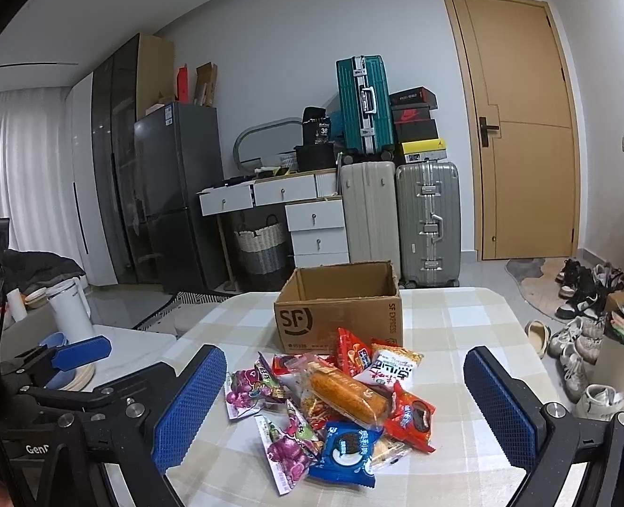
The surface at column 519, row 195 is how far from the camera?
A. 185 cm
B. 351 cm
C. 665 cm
A. 185 cm
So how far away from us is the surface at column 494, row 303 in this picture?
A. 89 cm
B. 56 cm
B. 56 cm
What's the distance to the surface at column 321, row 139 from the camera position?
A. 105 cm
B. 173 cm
B. 173 cm
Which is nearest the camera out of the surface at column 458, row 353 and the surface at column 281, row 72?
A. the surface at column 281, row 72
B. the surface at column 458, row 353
B. the surface at column 458, row 353
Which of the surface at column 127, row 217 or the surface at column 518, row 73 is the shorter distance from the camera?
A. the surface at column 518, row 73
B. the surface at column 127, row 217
A. the surface at column 518, row 73
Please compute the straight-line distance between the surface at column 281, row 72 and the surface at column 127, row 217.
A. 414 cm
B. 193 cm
B. 193 cm
